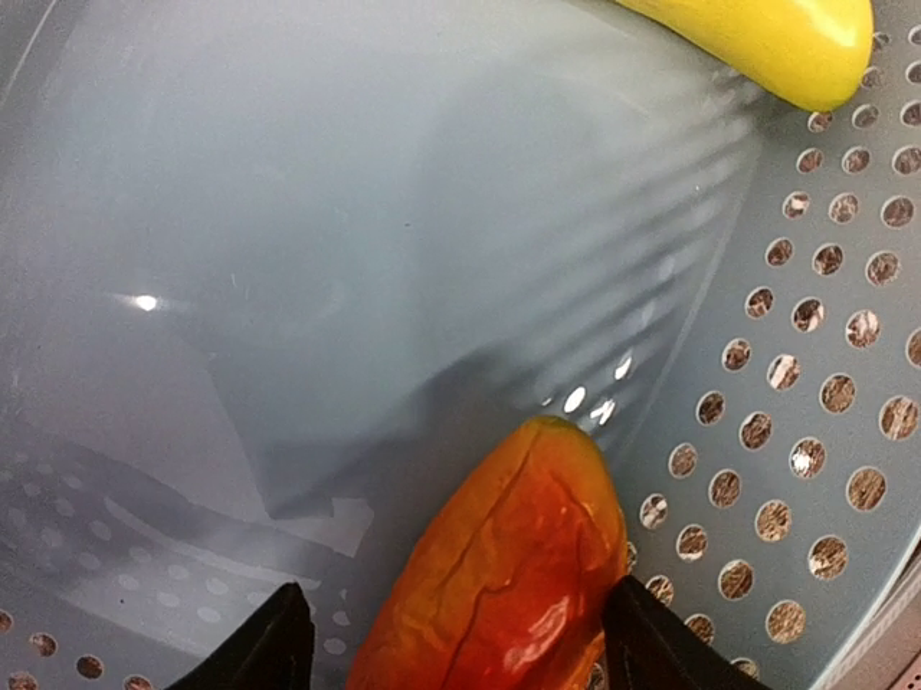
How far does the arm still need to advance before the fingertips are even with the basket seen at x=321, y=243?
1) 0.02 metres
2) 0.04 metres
2)
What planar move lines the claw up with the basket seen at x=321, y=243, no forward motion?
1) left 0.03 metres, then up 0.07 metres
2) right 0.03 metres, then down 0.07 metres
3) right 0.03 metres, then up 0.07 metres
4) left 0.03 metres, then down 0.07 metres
1)
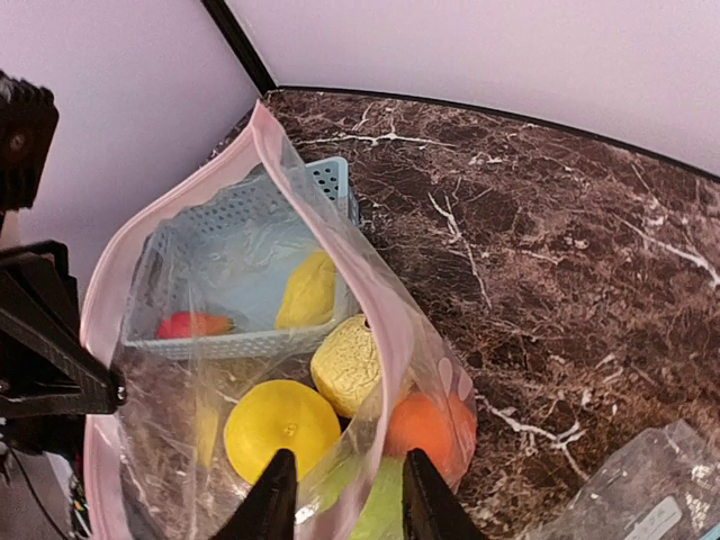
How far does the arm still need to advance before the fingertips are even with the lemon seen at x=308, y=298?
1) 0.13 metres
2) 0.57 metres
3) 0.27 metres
3)
